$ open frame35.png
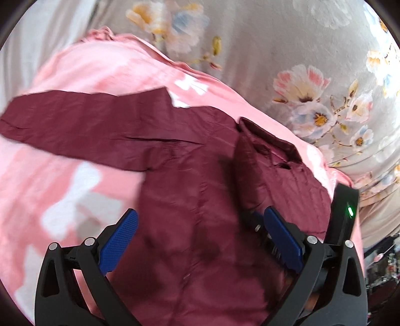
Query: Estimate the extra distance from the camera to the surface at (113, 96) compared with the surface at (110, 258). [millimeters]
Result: 203 millimetres
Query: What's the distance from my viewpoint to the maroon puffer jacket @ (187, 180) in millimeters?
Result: 223 millimetres
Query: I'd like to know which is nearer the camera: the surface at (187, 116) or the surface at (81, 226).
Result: The surface at (81, 226)
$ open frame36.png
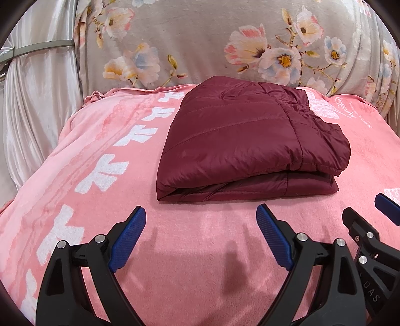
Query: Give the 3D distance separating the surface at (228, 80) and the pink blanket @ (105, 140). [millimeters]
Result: 355 millimetres
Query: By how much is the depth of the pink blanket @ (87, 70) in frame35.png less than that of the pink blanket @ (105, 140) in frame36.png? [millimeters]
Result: 120 millimetres
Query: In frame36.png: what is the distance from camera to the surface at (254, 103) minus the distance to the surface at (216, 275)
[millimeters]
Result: 94 millimetres
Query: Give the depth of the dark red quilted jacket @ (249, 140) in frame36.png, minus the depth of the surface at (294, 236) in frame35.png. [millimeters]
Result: 81 millimetres
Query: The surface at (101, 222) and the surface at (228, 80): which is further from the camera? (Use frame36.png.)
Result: The surface at (228, 80)
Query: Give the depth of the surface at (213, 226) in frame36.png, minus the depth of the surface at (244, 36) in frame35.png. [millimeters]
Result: -184 millimetres
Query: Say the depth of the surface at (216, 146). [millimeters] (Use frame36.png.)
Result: 157 millimetres
